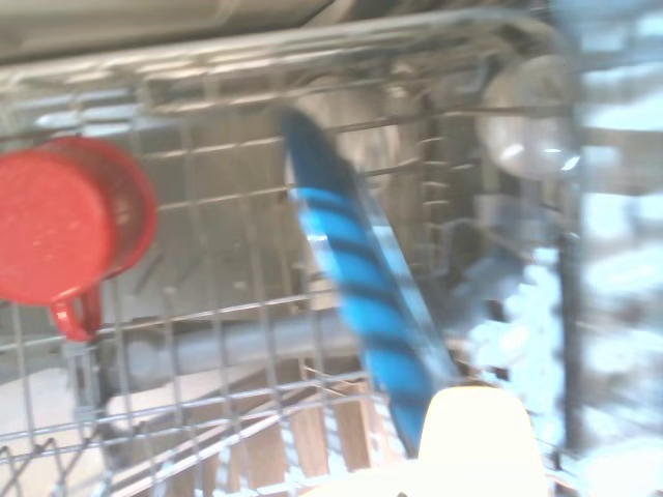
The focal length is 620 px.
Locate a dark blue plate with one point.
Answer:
(357, 300)

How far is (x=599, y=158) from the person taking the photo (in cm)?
22.3

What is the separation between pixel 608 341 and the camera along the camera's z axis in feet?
0.774

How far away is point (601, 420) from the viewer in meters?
0.242

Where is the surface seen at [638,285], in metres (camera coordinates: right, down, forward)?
(0.109, 0.012, 0.230)

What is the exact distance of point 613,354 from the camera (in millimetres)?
237

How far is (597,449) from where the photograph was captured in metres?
0.245

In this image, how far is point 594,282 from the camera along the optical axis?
23.1 centimetres

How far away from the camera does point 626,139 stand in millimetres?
220

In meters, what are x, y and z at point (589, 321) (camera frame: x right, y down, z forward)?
(0.094, 0.026, 0.235)

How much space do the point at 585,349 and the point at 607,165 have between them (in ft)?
0.229

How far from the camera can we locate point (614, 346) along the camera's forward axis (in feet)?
0.775
